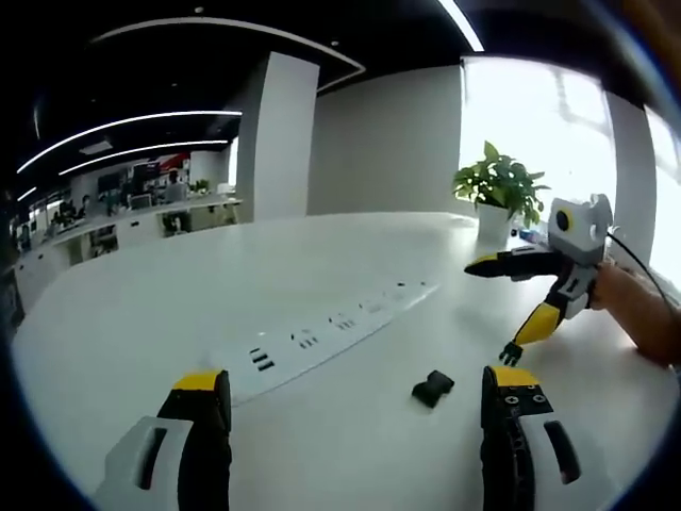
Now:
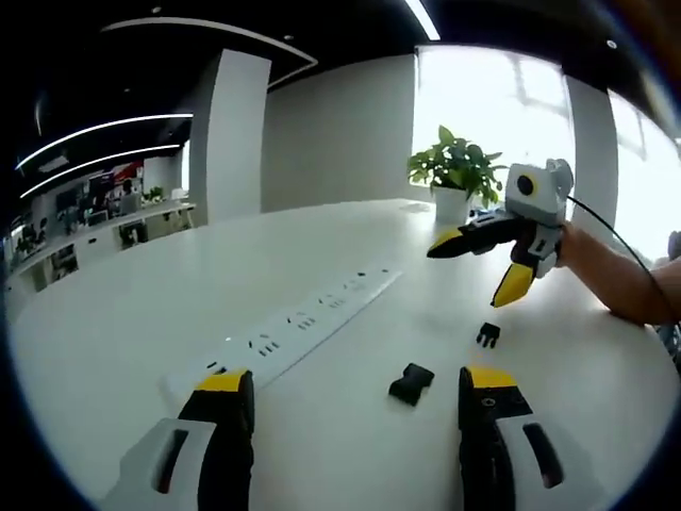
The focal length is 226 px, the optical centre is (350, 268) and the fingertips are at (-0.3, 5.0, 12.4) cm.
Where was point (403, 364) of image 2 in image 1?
[429, 370]
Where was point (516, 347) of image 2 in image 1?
[536, 370]
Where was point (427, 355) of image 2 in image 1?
[452, 364]
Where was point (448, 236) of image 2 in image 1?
[486, 258]
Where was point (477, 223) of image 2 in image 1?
[515, 251]
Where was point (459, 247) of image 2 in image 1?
[496, 269]
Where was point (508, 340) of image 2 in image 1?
[529, 364]
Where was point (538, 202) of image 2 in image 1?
[574, 239]
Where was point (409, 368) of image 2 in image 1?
[432, 374]
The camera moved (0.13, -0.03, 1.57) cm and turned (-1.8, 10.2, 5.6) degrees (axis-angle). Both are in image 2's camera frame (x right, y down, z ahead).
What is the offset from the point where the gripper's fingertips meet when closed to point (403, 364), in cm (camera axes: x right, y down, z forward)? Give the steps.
In image 1: (429, 370)
Lens distortion: too large to triangulate
Depth: about 15.3 cm
Right of the camera: about 3.9 cm
Down from the camera: about 7.1 cm
Offset = (right, down, depth) - fingertips = (3.9, 7.1, 15.3) - (-0.3, 5.0, 12.4) = (4.2, 2.1, 2.9) cm
Would the fingertips close on that exact spot? no
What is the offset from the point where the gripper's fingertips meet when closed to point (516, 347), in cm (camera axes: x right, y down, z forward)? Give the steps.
In image 1: (536, 370)
Lens distortion: too large to triangulate
Depth: about 15.8 cm
Right of the camera: about 15.4 cm
Down from the camera: about 7.4 cm
Offset = (right, down, depth) - fingertips = (15.4, 7.4, 15.8) - (-0.3, 5.0, 12.4) = (15.7, 2.4, 3.4) cm
Would the fingertips close on that exact spot? no
